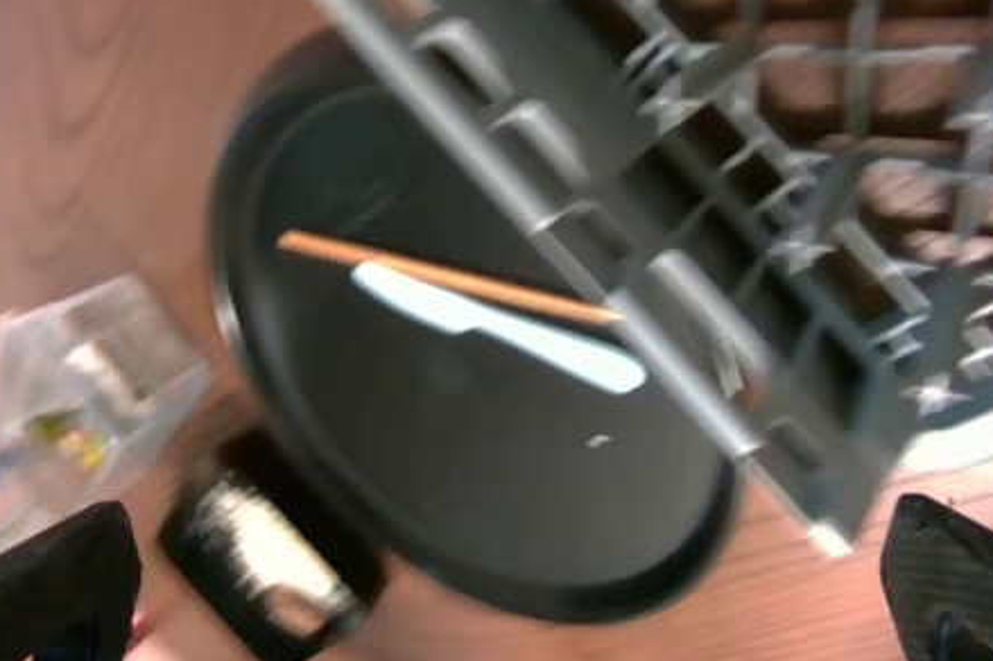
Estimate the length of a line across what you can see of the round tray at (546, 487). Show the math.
Real size ≈ 36.8 cm
Opposite edges: (226, 151), (643, 609)
Size in the image = √((643 - 226)² + (609 - 151)²) = 619 px
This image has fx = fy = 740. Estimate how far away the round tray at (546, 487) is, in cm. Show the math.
Depth = focal length · real size / size in the image = 740 · 36.8 / 619 = 44.0 cm
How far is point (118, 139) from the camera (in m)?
0.521
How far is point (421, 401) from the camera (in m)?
0.465
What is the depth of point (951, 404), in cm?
27.1
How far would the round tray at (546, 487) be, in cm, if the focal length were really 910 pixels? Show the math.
Depth = focal length · real size / size in the image = 910 · 36.8 / 619 = 54.1 cm
